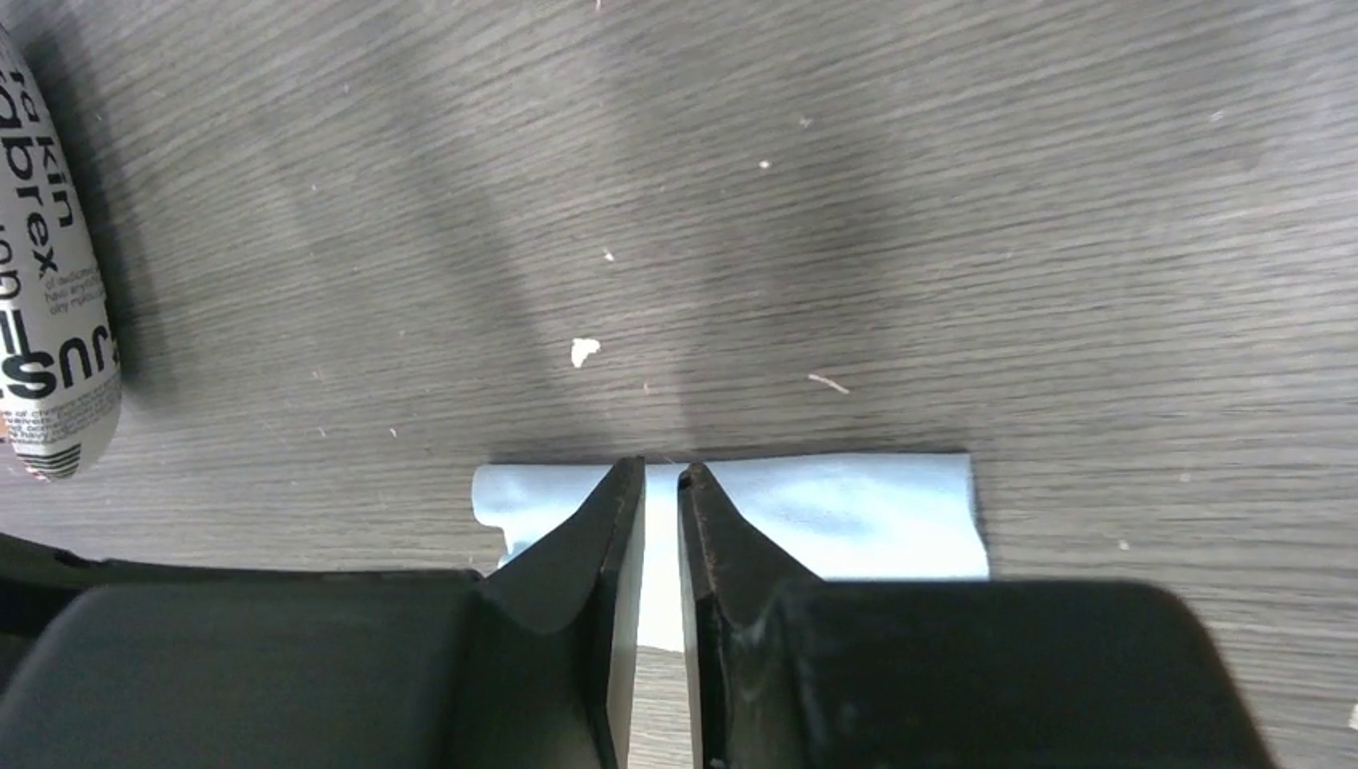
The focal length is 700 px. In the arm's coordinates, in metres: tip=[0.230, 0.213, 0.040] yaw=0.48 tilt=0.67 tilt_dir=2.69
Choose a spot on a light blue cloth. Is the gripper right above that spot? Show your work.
Light blue cloth: pixel (870, 513)
Where the gripper would land: (711, 426)
Gap right in the image ≈ 0.042 m
Gap up in the image ≈ -0.013 m
Image right, in the arm's axes = (cos(yaw), sin(yaw)) = (cos(0.48), sin(0.48)) = (0.887, 0.462)
Image up, in the arm's axes = (-sin(yaw), cos(yaw)) = (-0.462, 0.887)
Move = gap right × image right + gap up × image up = 0.042 × (0.887, 0.462) + (-0.013) × (-0.462, 0.887) = (0.043, 0.008) m
Target = tip + move = (0.230, 0.213) + (0.043, 0.008) = (0.273, 0.221) m
Length of the move = √(0.043² + 0.008²) = 0.044 m
Lined up (within 0.02 m)? 0.044 ≥ 0.02, so no
